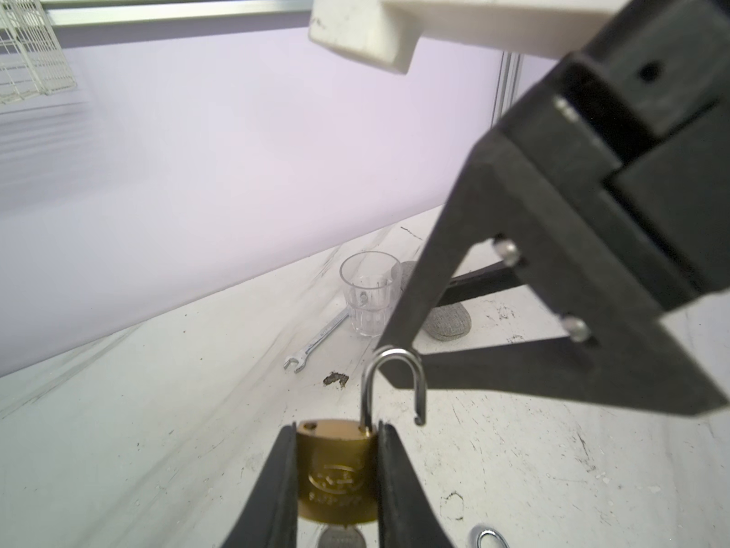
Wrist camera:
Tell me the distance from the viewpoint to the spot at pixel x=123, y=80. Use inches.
14.6 in
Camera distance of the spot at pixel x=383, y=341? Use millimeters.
109 mm
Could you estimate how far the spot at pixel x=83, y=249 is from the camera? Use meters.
0.423 m
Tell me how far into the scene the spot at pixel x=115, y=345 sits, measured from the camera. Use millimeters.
442 mm
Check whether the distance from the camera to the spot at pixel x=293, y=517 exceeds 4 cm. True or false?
True
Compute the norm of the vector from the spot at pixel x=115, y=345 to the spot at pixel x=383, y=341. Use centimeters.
51.8 cm
